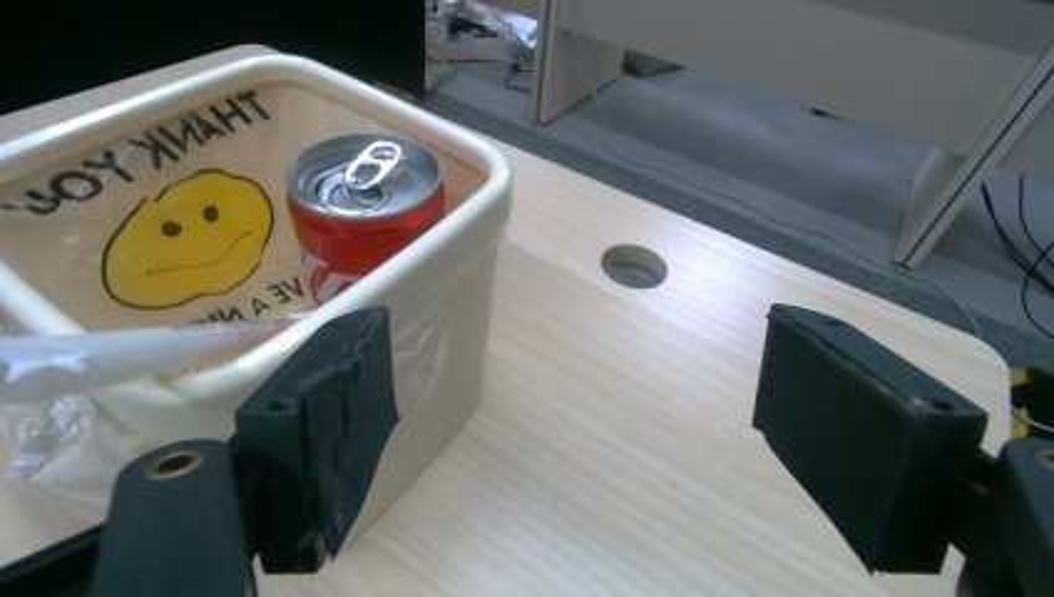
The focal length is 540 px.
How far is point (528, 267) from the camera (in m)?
0.394
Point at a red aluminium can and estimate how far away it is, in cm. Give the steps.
Pixel: (366, 195)
Edges: (294, 229), (443, 191)
Size in the image = sqrt((443 - 294)^2 + (229 - 191)^2) = 154 px
Actual size: about 5.4 cm
Distance = focal length * actual size / size in the image = 540 * 5.4 / 154 = 18.9 cm
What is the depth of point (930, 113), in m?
1.249
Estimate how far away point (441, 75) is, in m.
1.990
